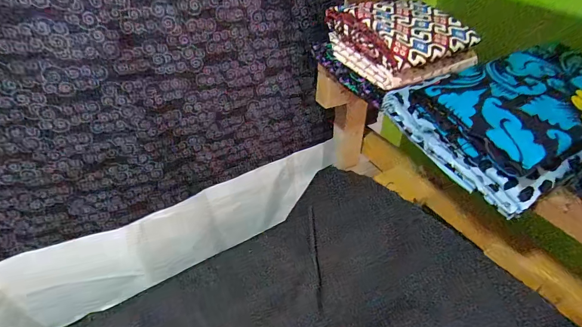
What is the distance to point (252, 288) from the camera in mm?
514

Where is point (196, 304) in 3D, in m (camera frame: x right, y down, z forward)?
(-0.134, 0.202, 0.481)

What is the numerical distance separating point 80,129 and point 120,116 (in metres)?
0.06

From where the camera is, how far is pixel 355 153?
751 millimetres

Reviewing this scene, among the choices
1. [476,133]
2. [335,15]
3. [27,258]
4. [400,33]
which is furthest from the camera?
[27,258]

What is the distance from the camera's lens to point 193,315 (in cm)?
47.2

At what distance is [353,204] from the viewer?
61.7cm

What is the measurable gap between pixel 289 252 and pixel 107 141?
0.33 m

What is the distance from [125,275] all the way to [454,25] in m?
0.75

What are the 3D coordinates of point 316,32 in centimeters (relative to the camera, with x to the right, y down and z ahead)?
(5.0, -24.1, 62.7)

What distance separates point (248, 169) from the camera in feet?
2.37

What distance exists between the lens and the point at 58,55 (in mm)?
443

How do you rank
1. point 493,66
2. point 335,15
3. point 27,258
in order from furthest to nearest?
point 27,258 > point 335,15 > point 493,66

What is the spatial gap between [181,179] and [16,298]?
35.0 centimetres

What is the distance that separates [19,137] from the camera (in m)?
0.47

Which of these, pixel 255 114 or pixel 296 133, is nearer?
pixel 255 114

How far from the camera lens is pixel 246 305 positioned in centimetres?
49.9

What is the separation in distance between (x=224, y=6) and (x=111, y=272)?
21.19 inches

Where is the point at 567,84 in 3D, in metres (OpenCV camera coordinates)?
(0.325, -0.092, 0.375)

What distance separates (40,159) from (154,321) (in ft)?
0.92

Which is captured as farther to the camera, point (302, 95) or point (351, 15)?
point (302, 95)

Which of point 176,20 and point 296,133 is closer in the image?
point 176,20

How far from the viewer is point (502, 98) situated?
35.1cm
